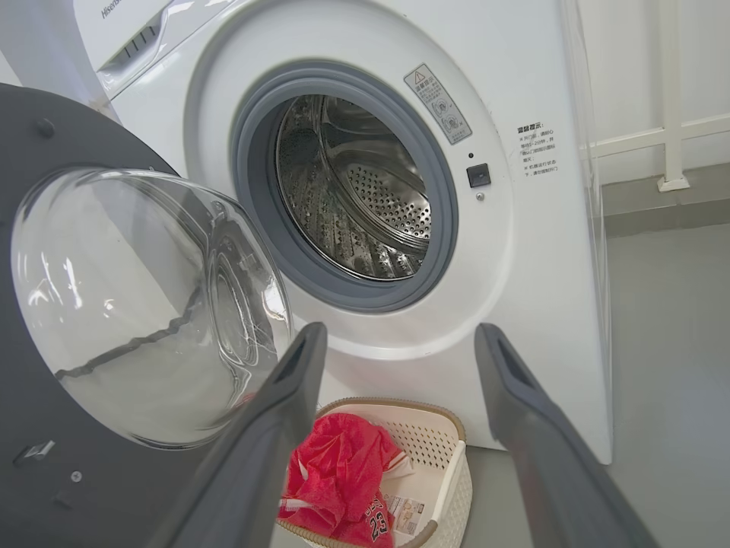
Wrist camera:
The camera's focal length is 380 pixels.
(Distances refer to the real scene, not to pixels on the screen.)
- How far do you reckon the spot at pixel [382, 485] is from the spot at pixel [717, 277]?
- It comes to 78.2 cm.
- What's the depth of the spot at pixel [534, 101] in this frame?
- The spot at pixel [534, 101] sits about 29.4 cm away.
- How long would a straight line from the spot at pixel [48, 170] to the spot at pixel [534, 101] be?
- It's about 38.7 cm.
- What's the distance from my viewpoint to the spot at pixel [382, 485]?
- Close to 58.3 cm.
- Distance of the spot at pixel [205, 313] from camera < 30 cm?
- No
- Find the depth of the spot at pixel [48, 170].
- It's about 28.9 cm away.
